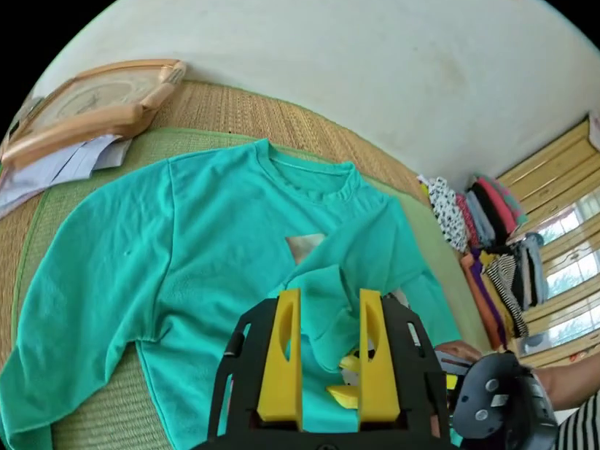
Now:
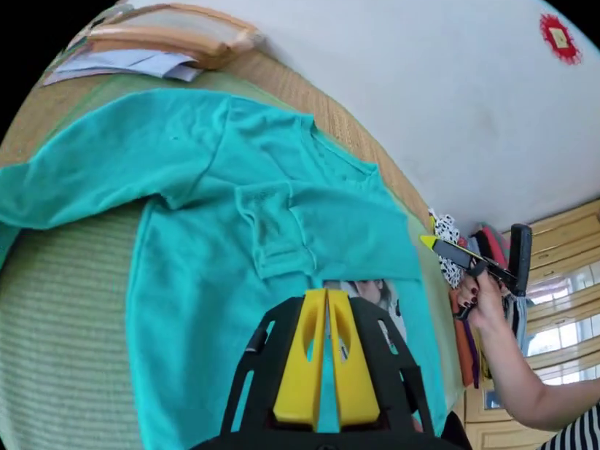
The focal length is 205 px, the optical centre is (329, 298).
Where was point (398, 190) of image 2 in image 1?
[381, 174]
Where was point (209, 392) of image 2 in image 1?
out of view
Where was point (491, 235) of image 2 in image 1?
[487, 185]
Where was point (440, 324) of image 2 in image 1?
[458, 302]
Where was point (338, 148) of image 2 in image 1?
[305, 160]
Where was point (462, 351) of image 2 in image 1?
[486, 318]
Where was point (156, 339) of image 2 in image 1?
out of view
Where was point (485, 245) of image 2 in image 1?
[483, 197]
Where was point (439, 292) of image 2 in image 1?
[449, 264]
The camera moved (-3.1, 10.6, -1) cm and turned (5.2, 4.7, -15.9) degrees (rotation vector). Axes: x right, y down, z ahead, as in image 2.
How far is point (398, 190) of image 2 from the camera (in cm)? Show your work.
Same point in image 1: (381, 174)
Lens distortion: too large to triangulate
Depth ≈ 79.5 cm
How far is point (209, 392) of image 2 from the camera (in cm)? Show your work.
Same point in image 1: out of view, so can't triangulate
Depth ≈ 16.1 cm
